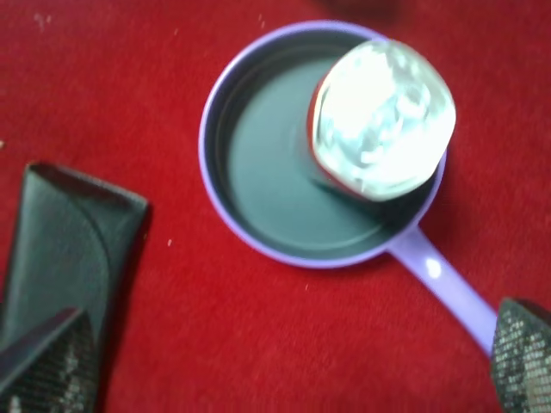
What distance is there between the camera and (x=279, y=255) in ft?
1.032

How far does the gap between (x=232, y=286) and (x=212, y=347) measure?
0.143 ft

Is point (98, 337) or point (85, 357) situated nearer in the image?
point (85, 357)

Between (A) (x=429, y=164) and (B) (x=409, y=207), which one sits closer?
(A) (x=429, y=164)

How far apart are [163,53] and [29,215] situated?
0.423 feet

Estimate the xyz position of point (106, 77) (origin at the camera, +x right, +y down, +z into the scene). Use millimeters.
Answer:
(-110, -84, 340)

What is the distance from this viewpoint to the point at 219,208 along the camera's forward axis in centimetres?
30.9

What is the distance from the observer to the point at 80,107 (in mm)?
341

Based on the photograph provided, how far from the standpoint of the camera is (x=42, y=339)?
94 millimetres

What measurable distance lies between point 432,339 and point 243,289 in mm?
133

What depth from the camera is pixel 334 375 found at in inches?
14.15

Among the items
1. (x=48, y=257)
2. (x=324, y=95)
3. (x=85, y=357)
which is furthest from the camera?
(x=48, y=257)

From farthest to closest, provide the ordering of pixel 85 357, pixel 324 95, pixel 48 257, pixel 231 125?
pixel 231 125 > pixel 48 257 > pixel 324 95 > pixel 85 357

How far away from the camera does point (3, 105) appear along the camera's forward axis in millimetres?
341

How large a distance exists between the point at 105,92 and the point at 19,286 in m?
0.131

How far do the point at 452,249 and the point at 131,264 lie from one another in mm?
215

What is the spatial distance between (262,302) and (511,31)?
0.791 feet

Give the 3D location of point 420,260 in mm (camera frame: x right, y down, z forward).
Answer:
(85, 31, 313)

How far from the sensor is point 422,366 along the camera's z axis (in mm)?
360

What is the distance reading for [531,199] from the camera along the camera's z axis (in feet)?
1.155

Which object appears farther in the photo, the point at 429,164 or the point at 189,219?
the point at 189,219

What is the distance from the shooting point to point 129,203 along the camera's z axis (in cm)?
34.0

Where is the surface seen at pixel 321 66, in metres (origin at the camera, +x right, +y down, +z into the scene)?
(0.028, -0.091, 0.339)
